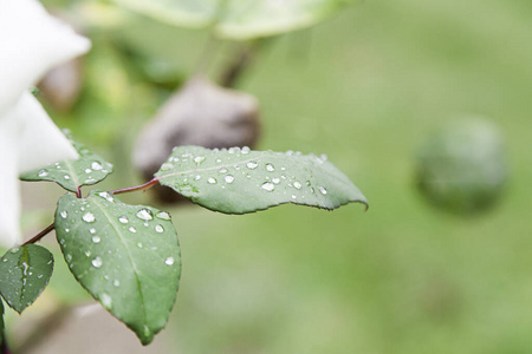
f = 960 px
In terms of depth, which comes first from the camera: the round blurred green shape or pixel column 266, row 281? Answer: The nearer one is the round blurred green shape.
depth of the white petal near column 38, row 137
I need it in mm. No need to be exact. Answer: 221 millimetres, roughly.
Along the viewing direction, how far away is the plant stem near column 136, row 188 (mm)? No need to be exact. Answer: Close to 254 millimetres.
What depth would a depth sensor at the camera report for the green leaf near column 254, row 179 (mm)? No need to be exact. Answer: Maybe 238 millimetres.
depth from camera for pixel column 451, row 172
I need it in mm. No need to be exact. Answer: 712 millimetres.
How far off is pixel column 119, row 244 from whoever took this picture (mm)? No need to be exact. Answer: Close to 224 millimetres.
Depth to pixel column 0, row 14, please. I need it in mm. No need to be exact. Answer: It's about 210 millimetres away.
